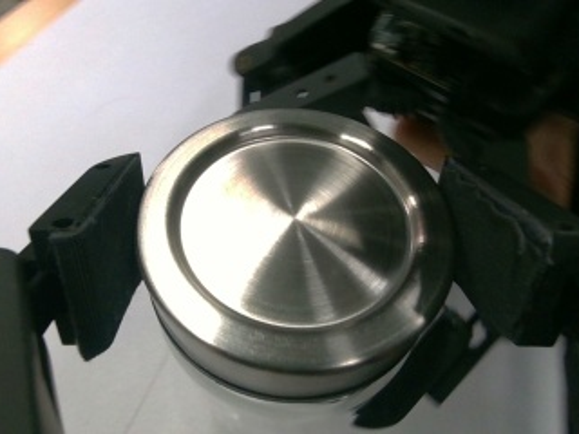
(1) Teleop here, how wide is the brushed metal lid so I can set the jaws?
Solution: 65 millimeters
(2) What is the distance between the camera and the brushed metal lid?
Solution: 82 millimeters
